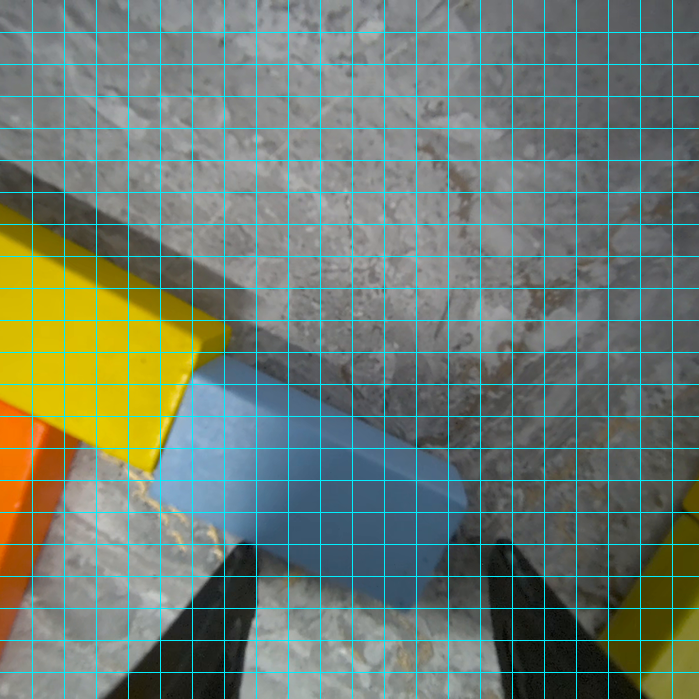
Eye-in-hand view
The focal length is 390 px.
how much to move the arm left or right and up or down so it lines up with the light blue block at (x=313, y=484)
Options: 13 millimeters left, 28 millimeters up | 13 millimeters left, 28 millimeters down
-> 13 millimeters left, 28 millimeters up
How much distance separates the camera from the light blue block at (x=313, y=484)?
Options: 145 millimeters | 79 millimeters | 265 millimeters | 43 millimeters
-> 79 millimeters
